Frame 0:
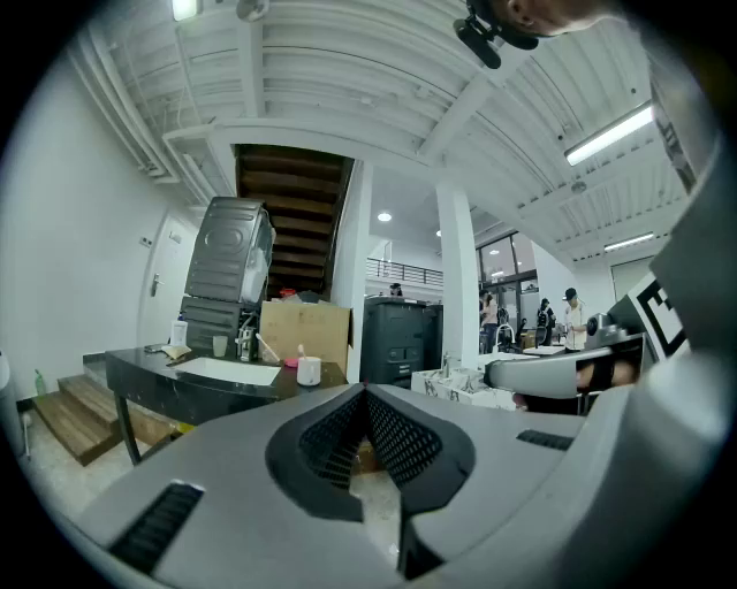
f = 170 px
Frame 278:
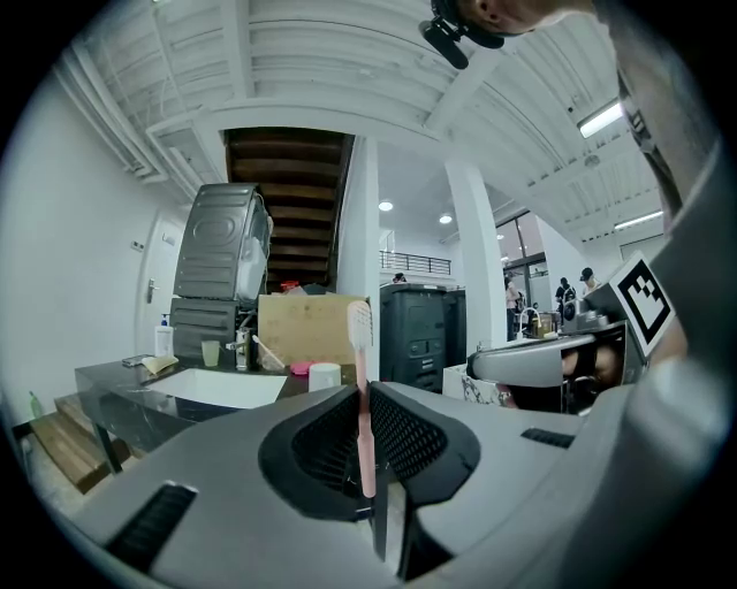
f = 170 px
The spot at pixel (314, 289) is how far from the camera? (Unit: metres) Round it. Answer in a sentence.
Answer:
The camera sees the spot at pixel (314, 289) at a depth of 1.6 metres.
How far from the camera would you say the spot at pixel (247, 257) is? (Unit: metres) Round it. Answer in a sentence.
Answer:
Seen from the camera, the spot at pixel (247, 257) lies at a depth of 1.0 metres.
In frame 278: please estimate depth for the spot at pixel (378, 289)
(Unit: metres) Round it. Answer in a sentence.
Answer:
The spot at pixel (378, 289) sits 1.1 metres from the camera.
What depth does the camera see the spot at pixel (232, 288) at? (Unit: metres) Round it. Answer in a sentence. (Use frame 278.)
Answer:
The depth at the spot at pixel (232, 288) is 0.9 metres.
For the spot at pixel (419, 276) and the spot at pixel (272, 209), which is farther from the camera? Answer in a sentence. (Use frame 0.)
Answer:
Of the spot at pixel (419, 276) and the spot at pixel (272, 209), the camera is farther from the spot at pixel (419, 276).
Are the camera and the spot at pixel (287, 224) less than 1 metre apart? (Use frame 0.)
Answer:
nope
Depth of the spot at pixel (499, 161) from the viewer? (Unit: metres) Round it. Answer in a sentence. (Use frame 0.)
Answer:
Relative to the camera, the spot at pixel (499, 161) sits at a depth of 1.4 metres.
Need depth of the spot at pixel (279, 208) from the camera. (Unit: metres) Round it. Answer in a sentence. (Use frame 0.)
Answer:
The spot at pixel (279, 208) is at a depth of 1.9 metres.
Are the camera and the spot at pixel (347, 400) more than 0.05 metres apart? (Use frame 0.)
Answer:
yep
